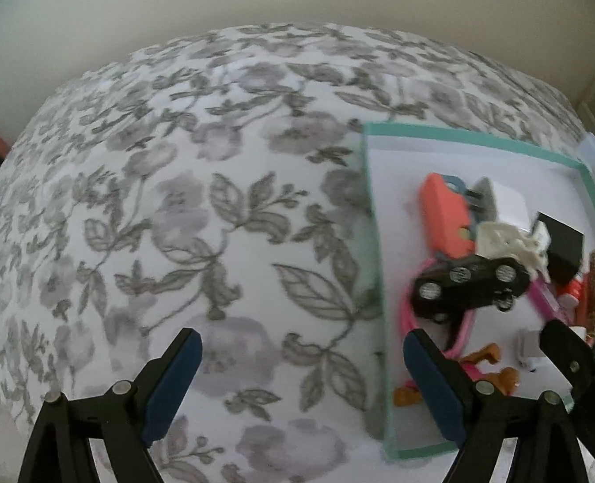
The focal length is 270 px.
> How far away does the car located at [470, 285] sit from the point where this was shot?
121 mm
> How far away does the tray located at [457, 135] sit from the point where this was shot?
193 mm
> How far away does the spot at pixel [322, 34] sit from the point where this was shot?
321 mm
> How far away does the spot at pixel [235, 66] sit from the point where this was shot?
295 mm
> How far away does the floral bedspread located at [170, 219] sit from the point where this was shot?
210 mm
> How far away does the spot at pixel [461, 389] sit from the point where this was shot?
64 mm
